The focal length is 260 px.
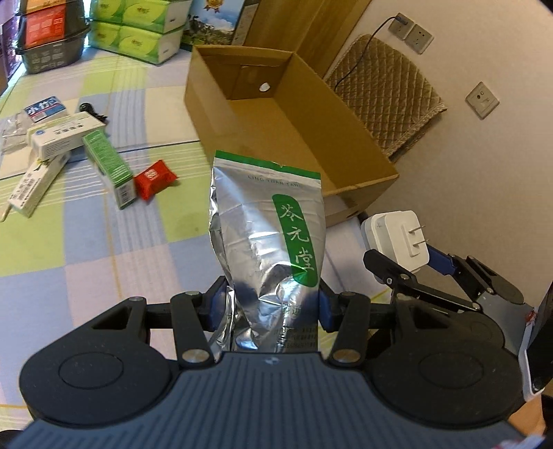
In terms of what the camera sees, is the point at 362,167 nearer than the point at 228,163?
No

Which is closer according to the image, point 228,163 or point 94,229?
point 228,163

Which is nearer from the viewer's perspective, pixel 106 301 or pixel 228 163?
pixel 228 163

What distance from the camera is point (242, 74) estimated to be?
0.447 m

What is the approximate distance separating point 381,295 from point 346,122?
29.4 centimetres

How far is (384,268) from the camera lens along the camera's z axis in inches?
7.50

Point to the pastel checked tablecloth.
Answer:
(86, 242)

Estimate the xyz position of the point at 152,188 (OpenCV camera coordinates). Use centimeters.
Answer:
(-16.5, -4.3, 32.9)

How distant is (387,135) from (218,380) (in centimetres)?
85.4

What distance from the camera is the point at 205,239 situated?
13.24 inches

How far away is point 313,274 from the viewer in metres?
0.126

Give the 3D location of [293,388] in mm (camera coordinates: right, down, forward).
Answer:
(5, 38, 49)

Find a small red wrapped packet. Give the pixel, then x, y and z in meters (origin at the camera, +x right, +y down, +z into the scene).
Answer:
[154,178], at (-0.161, -0.057, 0.326)

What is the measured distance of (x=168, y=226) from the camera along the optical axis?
326mm

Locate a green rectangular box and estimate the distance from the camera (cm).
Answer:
(109, 166), 27.5 cm

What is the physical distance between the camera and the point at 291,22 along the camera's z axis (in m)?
0.683

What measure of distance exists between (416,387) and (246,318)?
0.093 meters

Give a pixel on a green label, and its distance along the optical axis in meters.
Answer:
(297, 240), 0.135 meters

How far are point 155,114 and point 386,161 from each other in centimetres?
40.7

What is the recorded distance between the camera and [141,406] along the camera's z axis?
0.038 meters

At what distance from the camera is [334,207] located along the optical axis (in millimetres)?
318
